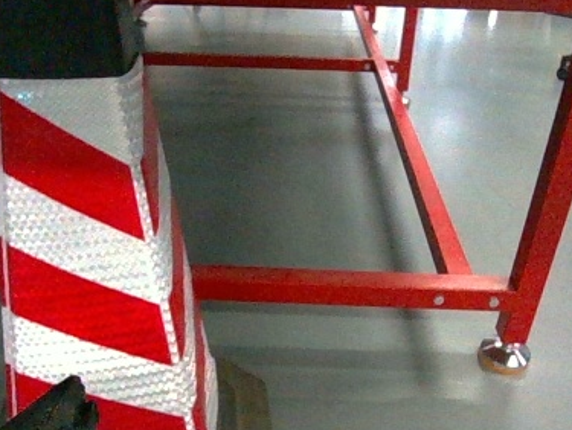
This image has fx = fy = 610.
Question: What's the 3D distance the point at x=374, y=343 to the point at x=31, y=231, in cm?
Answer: I get 60.8 cm.

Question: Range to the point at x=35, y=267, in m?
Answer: The camera is 0.509 m from the point at x=35, y=267.

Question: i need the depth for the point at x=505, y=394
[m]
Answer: Depth: 0.866 m.

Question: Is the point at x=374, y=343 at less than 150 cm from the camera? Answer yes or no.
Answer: yes

